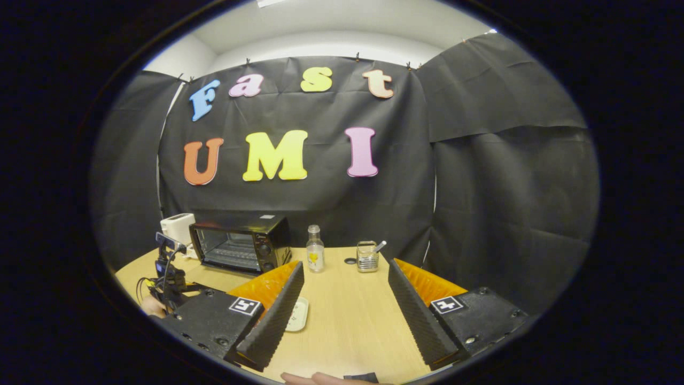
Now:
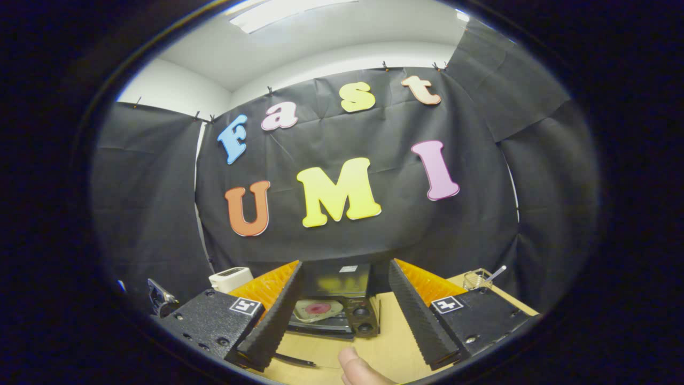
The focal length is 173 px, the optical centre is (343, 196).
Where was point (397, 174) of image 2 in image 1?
[327, 148]
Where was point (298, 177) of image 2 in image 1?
[247, 138]
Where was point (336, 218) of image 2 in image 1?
[270, 176]
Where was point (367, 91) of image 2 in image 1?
[328, 76]
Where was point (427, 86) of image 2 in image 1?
[386, 81]
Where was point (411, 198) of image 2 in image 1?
[333, 170]
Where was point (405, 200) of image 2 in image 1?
[329, 171]
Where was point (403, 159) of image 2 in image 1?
[336, 138]
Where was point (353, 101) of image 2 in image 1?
[312, 83]
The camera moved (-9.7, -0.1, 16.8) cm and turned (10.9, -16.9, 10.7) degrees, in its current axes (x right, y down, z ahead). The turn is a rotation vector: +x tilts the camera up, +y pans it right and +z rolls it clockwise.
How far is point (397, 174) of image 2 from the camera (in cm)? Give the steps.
In image 1: (327, 148)
Lens distortion: too large to triangulate
Depth ~ 72.6 cm
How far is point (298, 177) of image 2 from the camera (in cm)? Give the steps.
In image 1: (247, 138)
Lens distortion: too large to triangulate
Depth ~ 79.7 cm
